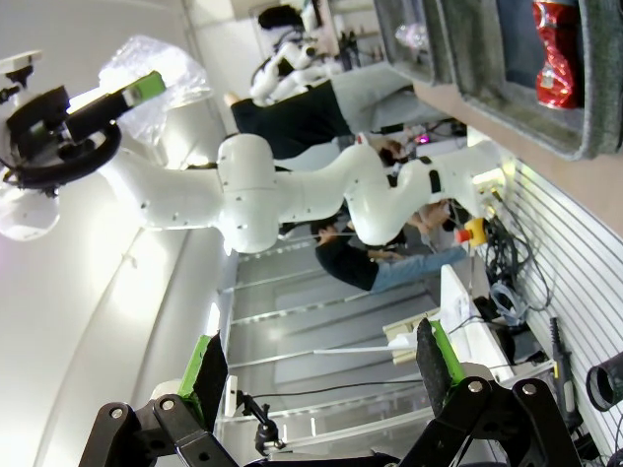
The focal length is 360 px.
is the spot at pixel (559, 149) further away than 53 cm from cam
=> no
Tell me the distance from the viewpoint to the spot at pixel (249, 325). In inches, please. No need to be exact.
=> 152 in
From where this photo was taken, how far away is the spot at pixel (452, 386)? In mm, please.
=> 96 mm
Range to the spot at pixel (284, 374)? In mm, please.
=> 3418 mm
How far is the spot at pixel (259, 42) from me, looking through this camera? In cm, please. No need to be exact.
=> 507 cm
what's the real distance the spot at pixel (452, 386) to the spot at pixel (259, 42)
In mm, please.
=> 5890 mm
